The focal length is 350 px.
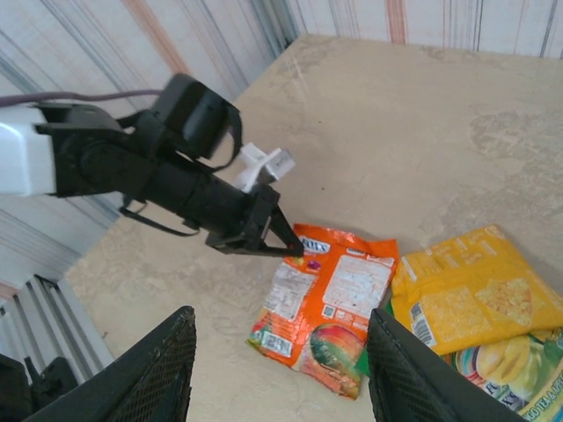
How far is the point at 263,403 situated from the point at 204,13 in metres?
0.687

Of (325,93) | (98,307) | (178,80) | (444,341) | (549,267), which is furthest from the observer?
(325,93)

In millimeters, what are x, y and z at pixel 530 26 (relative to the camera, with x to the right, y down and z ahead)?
(348, -252, 476)

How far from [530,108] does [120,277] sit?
648 mm

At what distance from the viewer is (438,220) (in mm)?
414

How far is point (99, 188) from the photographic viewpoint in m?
0.285

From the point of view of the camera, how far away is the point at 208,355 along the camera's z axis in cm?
42.7

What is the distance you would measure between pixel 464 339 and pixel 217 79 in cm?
67.9

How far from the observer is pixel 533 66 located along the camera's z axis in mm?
489

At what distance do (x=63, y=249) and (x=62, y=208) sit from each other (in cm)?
8.6

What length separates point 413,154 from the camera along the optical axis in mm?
482

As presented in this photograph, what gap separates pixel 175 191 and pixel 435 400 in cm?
30.1

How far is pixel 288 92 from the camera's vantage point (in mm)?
676

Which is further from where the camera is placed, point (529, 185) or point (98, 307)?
point (98, 307)

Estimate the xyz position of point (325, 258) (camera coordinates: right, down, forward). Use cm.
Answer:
(5.5, 5.9, 41.4)

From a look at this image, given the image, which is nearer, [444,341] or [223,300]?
[444,341]

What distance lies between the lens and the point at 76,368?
0.491 metres

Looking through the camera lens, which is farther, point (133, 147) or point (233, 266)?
point (233, 266)

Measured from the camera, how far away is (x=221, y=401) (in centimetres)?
39.0

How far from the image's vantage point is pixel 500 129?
452 mm

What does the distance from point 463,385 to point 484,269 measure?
30.7 centimetres

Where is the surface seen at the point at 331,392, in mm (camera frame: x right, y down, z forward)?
(53, 188, 353)

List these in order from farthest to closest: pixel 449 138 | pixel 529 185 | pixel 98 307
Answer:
pixel 98 307, pixel 449 138, pixel 529 185
